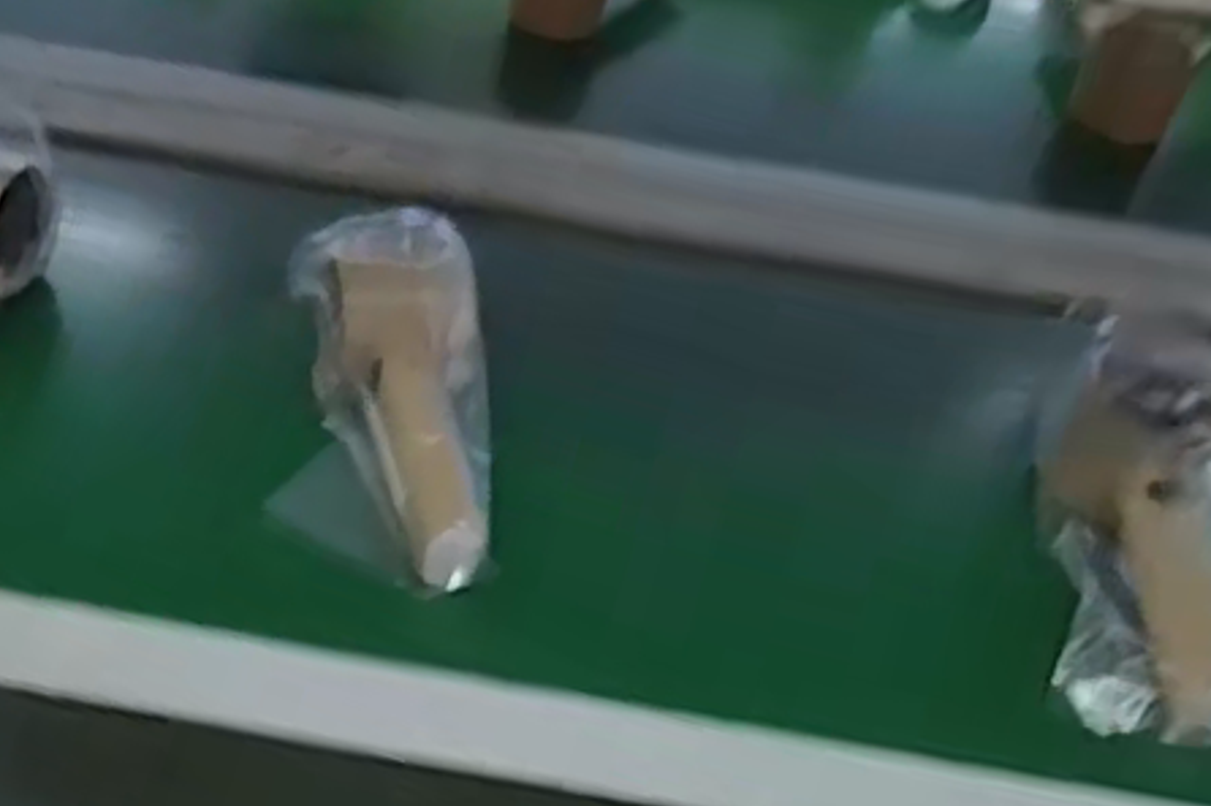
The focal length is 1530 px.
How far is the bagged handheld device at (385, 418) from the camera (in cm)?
60.1
